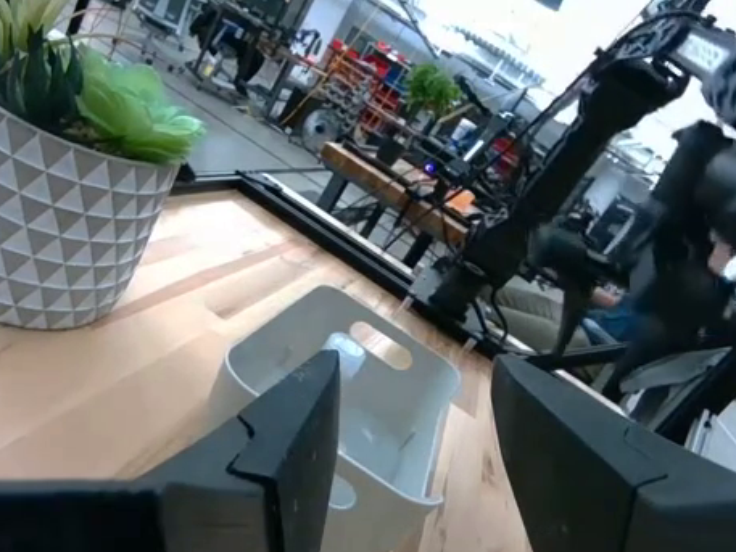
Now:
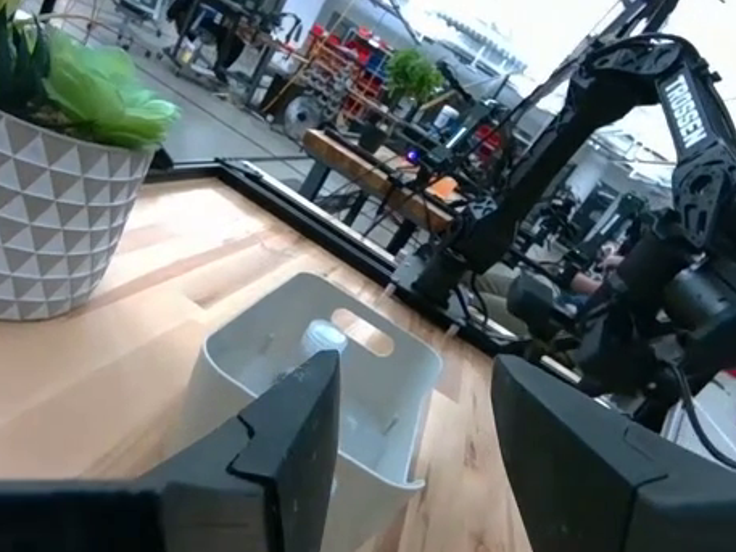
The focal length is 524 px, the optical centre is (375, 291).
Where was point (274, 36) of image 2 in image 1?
[294, 50]
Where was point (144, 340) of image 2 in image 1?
[165, 351]
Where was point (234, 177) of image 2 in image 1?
[254, 190]
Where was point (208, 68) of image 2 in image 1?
[229, 81]
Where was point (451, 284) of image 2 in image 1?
[469, 297]
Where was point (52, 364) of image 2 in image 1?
[77, 373]
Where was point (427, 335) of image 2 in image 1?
[444, 349]
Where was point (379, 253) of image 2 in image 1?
[396, 266]
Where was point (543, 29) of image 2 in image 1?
[561, 43]
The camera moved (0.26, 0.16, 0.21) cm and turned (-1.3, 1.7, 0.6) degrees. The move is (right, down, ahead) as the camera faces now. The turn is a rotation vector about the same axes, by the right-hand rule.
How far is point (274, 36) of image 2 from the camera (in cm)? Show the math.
Match in image 1: (294, 50)
Lens distortion: small
With the camera's turn undone = (294, 50) rotated by (1.3, -1.7, -0.6) degrees = (274, 35)
Parallax in y = 35 - 36 = -1 px, too small to triangulate
Depth by eye ≈ 432.4 cm
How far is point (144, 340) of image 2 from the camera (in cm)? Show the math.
Match in image 1: (165, 351)
Lens distortion: small
With the camera's turn undone = (165, 351) rotated by (1.3, -1.7, -0.6) degrees = (148, 342)
Parallax in x = 148 - 144 = 4 px, too small to triangulate
Depth by eye ≈ 37.1 cm
